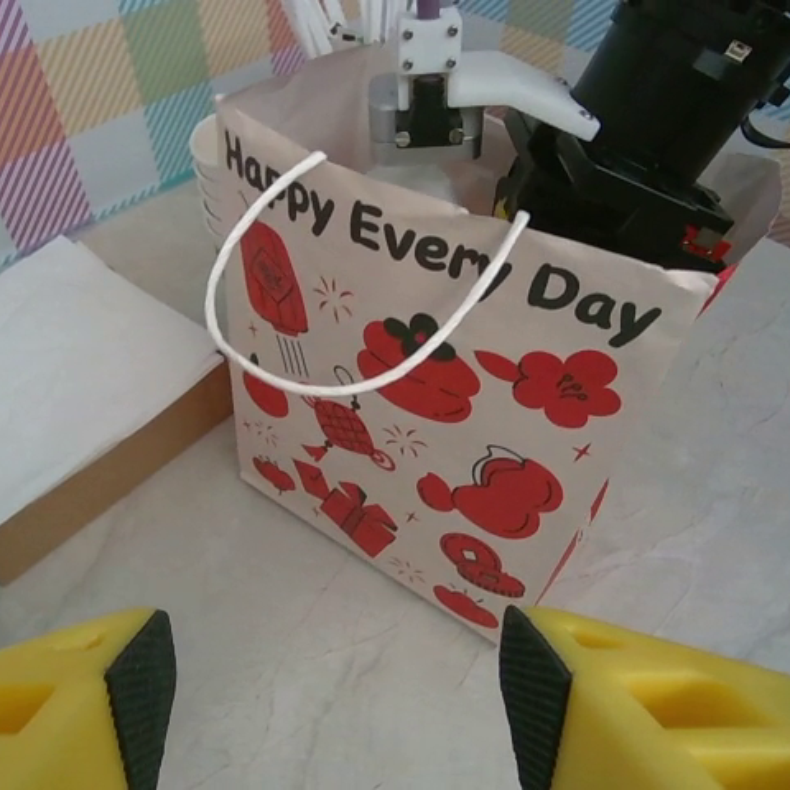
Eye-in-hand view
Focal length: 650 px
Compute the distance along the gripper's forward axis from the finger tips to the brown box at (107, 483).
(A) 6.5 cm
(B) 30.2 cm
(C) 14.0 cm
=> B
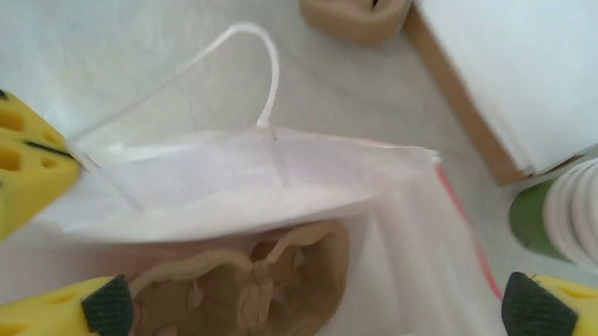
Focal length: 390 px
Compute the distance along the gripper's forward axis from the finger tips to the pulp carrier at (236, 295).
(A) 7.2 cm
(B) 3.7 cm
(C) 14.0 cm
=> C
